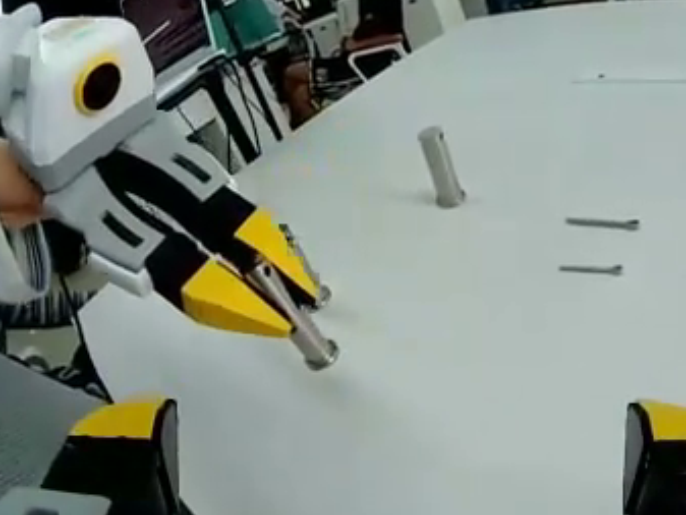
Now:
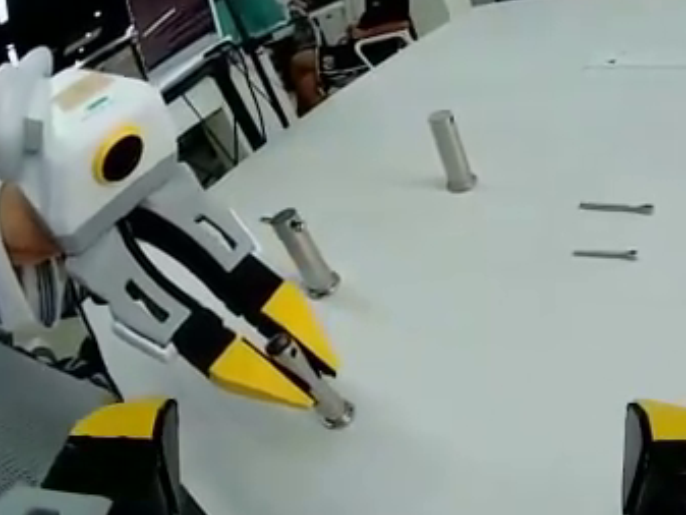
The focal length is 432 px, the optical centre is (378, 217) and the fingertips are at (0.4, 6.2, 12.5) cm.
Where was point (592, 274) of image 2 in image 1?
[579, 288]
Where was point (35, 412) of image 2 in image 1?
[30, 420]
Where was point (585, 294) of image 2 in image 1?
[572, 308]
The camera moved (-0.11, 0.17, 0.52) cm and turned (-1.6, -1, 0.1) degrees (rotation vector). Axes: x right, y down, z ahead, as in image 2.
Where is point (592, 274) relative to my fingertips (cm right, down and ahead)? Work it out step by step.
In image 1: (579, 288)
Lens distortion: too large to triangulate
Estimated depth ≈ 22.2 cm
Right of the camera ≈ 12.1 cm
Down from the camera ≈ 3.2 cm
From the fingertips = (right, down, depth) - fingertips = (12.1, 3.2, 22.2) - (0.4, 6.2, 12.5) = (11.7, -3.0, 9.7) cm
Is that point where the fingertips would close? no
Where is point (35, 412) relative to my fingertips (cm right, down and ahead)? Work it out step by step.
In image 1: (30, 420)
Lens distortion: too large to triangulate
Estimated depth ≈ 20.3 cm
Right of the camera ≈ -23.6 cm
Down from the camera ≈ 13.4 cm
From the fingertips = (right, down, depth) - fingertips = (-23.6, 13.4, 20.3) - (0.4, 6.2, 12.5) = (-24.0, 7.2, 7.8) cm
Is that point where the fingertips would close? no
